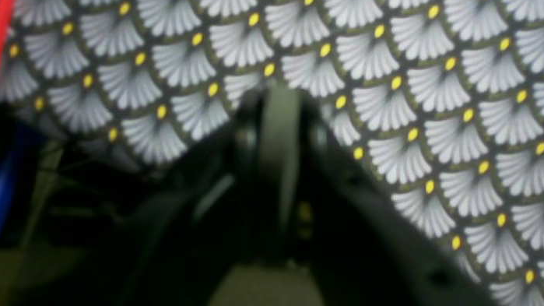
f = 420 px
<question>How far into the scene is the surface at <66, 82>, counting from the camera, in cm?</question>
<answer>Estimated at 20.6 cm.</answer>
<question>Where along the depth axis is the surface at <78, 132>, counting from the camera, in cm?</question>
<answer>Its depth is about 20.6 cm.</answer>
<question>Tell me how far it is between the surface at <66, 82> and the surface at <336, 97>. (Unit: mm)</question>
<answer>133 mm or so.</answer>
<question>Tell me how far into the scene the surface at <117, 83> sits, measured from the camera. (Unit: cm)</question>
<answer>Estimated at 20.7 cm.</answer>
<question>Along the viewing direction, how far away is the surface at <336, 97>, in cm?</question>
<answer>Depth: 20.9 cm.</answer>
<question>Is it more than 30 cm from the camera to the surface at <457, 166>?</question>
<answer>Nope.</answer>
